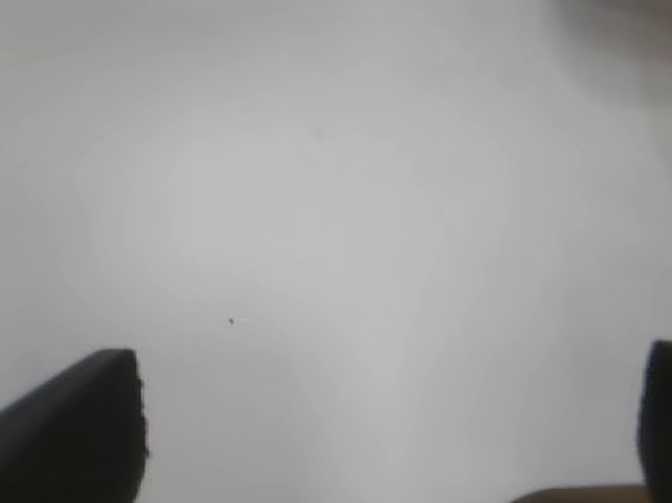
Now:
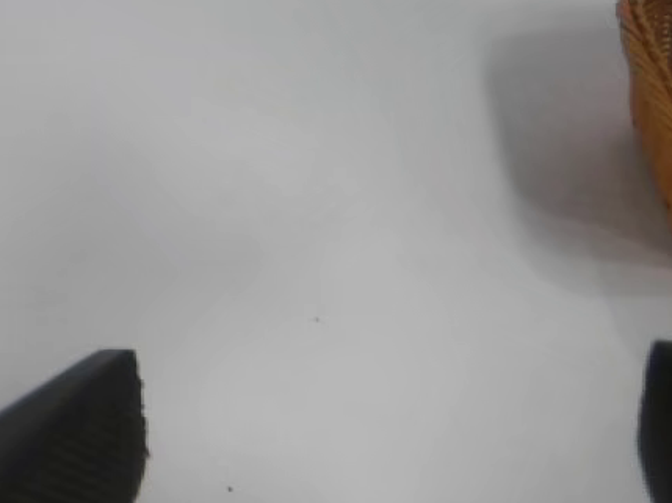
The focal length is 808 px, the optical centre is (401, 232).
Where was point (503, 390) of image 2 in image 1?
[526, 215]
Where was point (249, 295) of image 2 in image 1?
[243, 100]
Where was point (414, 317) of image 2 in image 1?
[429, 129]
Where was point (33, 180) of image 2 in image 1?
out of view
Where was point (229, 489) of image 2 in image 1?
[229, 320]
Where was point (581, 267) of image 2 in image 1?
[624, 68]
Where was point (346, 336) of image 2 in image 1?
[353, 150]
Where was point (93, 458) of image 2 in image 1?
on the gripper
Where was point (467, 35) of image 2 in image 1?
out of view
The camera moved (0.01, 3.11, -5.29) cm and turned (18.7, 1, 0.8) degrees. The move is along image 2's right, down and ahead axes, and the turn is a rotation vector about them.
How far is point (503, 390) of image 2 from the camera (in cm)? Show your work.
Match in image 1: (526, 215)
Lens distortion: small
Corrected for the turn = (526, 215) rotated by (-18.7, -1, -0.8) degrees = (519, 485)
Parallax in y = 485 − 390 = 95 px
Pixels from centre = 485 − 232 = 253 px
Depth = (focal length × move down − pixels from centre × move ahead) / parallax = (808 × 3.11 − 253 × (-5.29)) / 95 = (2512.88 − (-1338.37)) / 95 = 3851.25 / 95 = 40.5 cm
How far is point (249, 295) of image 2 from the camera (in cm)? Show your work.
Match in image 1: (243, 100)
Lens distortion: small
Corrected for the turn = (243, 100) rotated by (-18.7, -1, -0.8) degrees = (228, 368)
Parallax in y = 368 − 295 = 73 px
Pixels from centre = 368 − 232 = 136 px
Depth = (focal length × move down − pixels from centre × move ahead) / parallax = (808 × 3.11 − 136 × (-5.29)) / 73 = (2512.88 − (-719.44)) / 73 = 3232.32 / 73 = 44.3 cm
